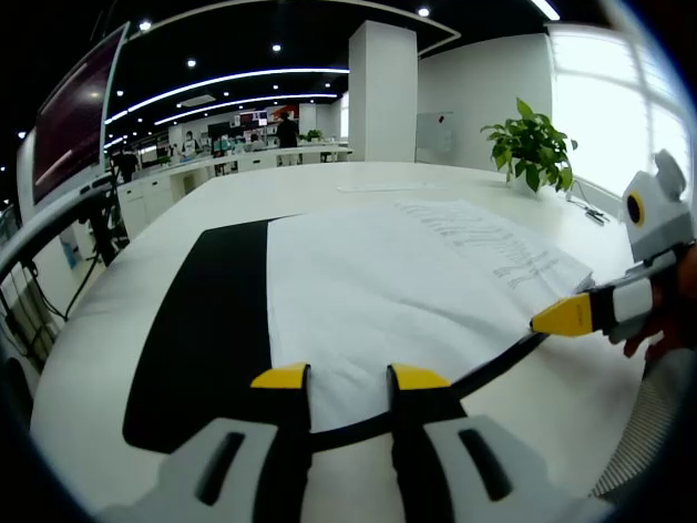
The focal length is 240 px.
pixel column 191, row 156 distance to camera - 413 cm
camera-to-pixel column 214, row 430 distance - 5 cm
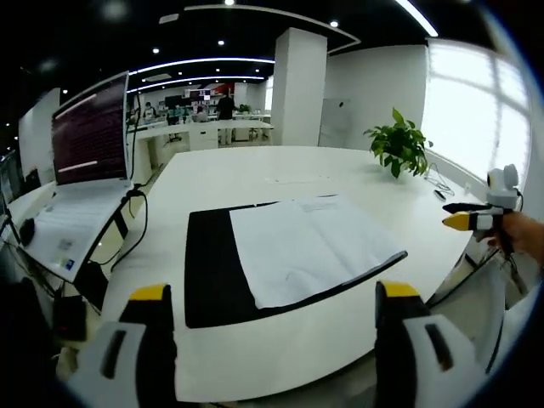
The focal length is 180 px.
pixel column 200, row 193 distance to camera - 55 cm
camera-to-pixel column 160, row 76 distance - 384 cm
